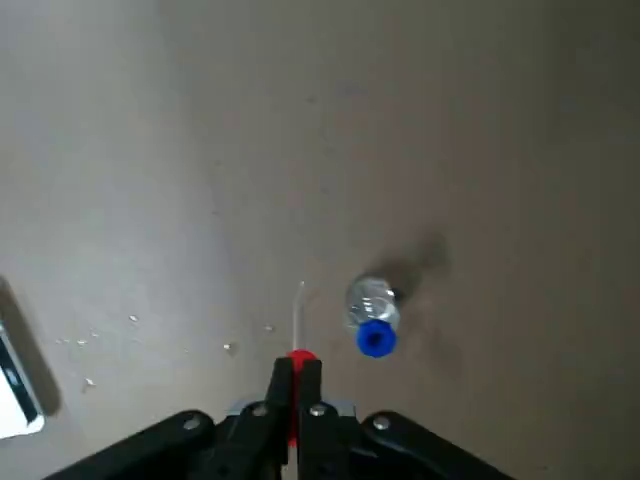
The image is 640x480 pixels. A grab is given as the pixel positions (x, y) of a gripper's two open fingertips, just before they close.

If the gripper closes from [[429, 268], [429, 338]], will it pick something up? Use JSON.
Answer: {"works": false, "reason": "misses"}

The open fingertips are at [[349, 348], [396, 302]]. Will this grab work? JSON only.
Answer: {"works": true}

